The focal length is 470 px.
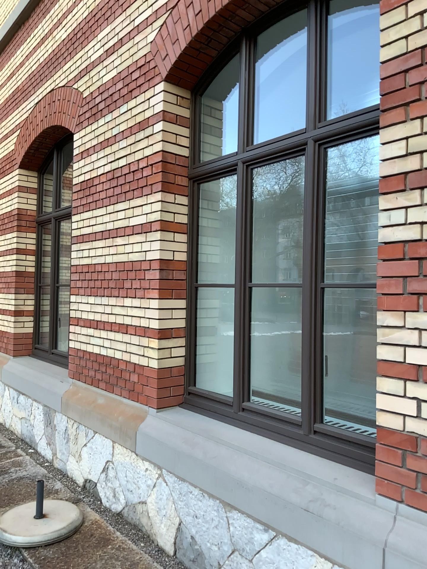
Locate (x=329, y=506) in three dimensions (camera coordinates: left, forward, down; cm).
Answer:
(-51, 207, 100)

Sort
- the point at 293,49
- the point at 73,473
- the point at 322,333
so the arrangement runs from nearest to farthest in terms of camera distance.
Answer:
the point at 322,333
the point at 293,49
the point at 73,473

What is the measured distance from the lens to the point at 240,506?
2.49 meters

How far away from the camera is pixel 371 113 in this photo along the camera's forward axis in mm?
2303

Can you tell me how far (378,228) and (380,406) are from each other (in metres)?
0.76

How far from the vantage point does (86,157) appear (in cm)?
446

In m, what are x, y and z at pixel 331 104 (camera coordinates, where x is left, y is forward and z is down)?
(-0.66, 2.62, -0.97)

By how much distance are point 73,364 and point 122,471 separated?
55.4 inches

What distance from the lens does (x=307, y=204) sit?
2.61 meters

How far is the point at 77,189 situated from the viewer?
15.4 feet

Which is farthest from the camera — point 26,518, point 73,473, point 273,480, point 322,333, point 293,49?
point 73,473

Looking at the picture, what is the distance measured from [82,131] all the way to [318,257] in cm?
301

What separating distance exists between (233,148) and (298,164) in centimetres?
85

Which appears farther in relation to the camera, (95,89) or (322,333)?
(95,89)

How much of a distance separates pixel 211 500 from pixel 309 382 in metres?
0.90

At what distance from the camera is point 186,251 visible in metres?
3.47

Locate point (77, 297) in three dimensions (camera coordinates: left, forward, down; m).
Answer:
(1.30, 4.53, 0.19)

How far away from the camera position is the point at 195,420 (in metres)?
3.10

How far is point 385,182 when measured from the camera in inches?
79.2

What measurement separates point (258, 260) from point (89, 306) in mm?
1751

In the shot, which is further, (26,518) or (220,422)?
(26,518)

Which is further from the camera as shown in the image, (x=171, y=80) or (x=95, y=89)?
(x=95, y=89)

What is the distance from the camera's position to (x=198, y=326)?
3.82m
